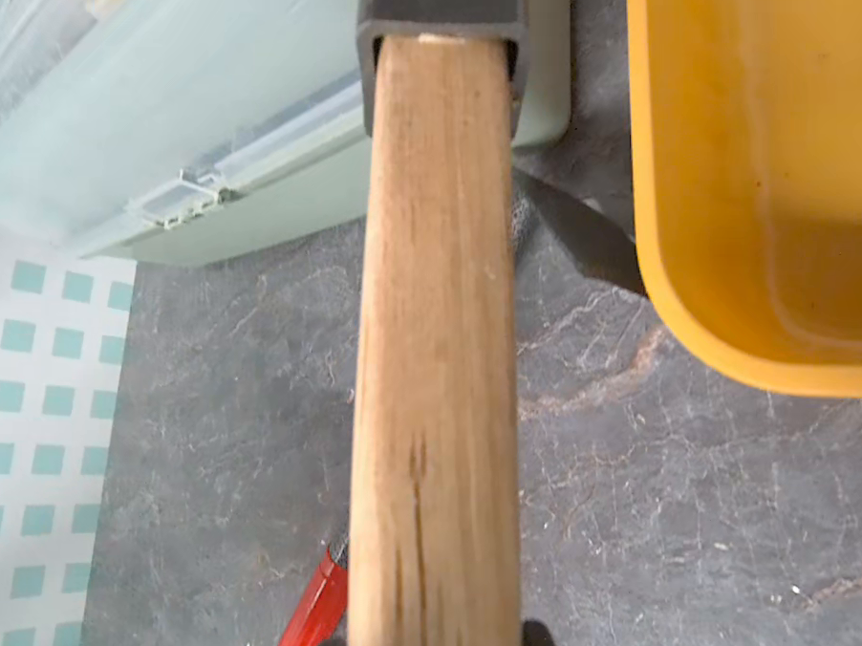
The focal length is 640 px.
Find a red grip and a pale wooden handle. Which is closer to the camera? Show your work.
Red grip: pixel (320, 610), depth ≈ 37.6 cm
Pale wooden handle: pixel (435, 529), depth ≈ 8.1 cm
Compare the depths: 8.1 < 37.6
Closer: pale wooden handle
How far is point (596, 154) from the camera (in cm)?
32.0
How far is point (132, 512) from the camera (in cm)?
61.6
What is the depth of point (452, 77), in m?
0.105
